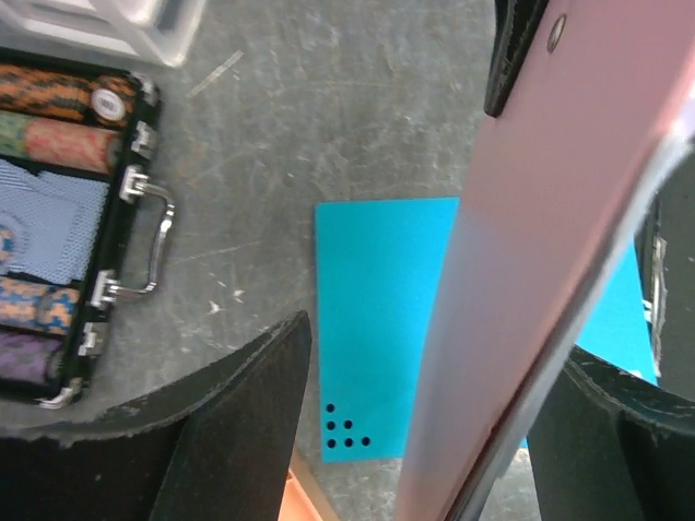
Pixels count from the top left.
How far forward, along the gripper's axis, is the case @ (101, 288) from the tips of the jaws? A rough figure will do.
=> 16 centimetres.
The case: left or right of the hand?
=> Left.
